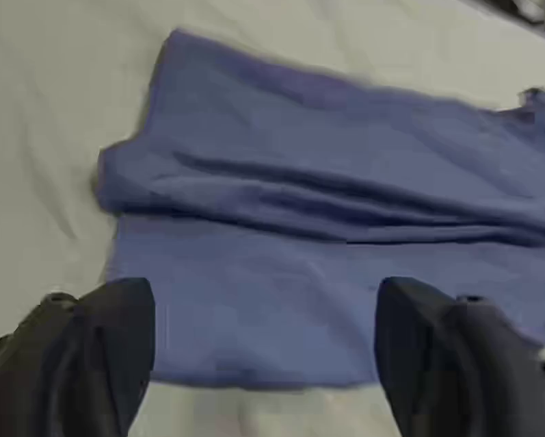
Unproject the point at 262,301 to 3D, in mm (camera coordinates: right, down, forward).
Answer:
(-5, 44, 207)

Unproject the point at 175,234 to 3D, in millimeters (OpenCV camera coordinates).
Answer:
(-53, 10, 213)

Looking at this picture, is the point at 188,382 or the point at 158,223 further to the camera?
the point at 158,223

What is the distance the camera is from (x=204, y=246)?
0.21 meters

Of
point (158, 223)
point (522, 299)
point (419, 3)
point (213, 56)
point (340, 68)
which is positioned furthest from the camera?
point (419, 3)

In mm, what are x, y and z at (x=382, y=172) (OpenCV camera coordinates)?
(85, -33, 295)

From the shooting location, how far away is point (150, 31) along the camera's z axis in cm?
33.0

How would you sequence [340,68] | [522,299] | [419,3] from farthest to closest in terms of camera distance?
1. [419,3]
2. [340,68]
3. [522,299]

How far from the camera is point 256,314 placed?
0.661 feet

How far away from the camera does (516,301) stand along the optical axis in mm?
258

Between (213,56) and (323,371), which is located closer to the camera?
(323,371)

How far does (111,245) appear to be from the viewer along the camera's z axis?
0.20 meters

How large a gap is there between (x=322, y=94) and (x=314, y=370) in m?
0.24

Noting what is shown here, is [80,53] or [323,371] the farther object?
[80,53]

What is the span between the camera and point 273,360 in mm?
190

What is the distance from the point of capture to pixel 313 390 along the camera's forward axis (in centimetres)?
18.6

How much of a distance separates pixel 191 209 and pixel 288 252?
0.06m

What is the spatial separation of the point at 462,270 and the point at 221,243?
17.1cm

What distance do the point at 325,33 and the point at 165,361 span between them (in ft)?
1.38

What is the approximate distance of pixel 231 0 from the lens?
43.4 cm

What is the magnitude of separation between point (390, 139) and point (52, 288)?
0.925 ft

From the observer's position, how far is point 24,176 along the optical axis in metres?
0.20

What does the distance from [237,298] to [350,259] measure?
0.08 meters
